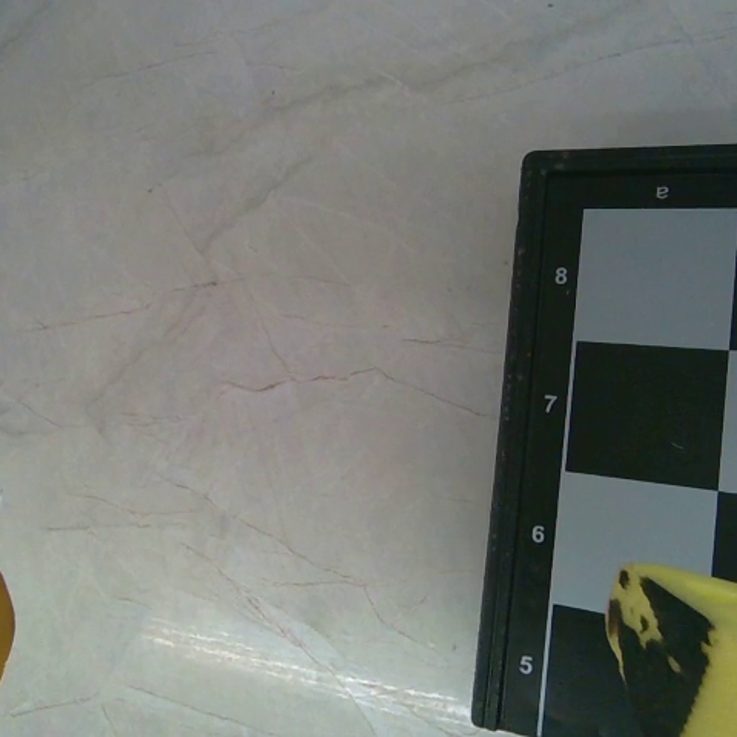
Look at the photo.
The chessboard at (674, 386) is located 13.6 cm from the end effector's fingertips.
